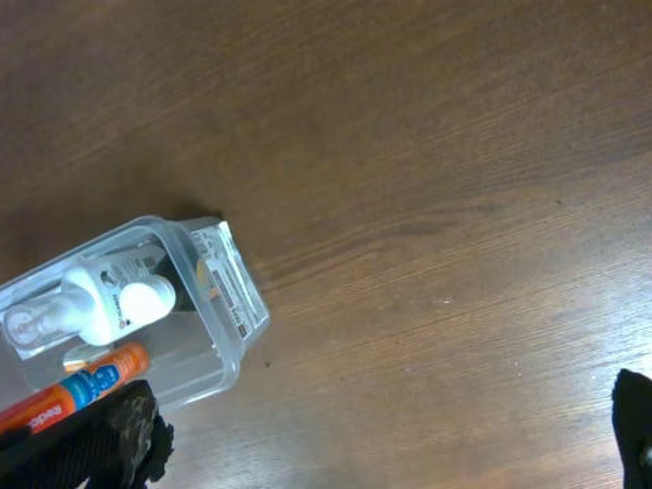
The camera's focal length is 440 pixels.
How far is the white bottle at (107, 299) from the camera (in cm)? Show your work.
Actual span: about 11.3 cm
Edge pixels: (4, 331), (168, 281)
Span in the image = sqrt((168 - 4)^2 + (331 - 281)^2) = 171 px
Distance from the camera = focal length * actual span / span in the image = 440 * 11.3 / 171 = 29.1 cm
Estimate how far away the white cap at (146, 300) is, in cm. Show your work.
Actual span: about 3.5 cm
Edge pixels: (122, 310), (174, 289)
Span in the image = sqrt((174 - 122)^2 + (310 - 289)^2) = 56 px
Distance from the camera = focal length * actual span / span in the image = 440 * 3.5 / 56 = 27.5 cm
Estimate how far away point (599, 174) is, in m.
0.33
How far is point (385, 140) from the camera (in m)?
0.35
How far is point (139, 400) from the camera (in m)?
0.08
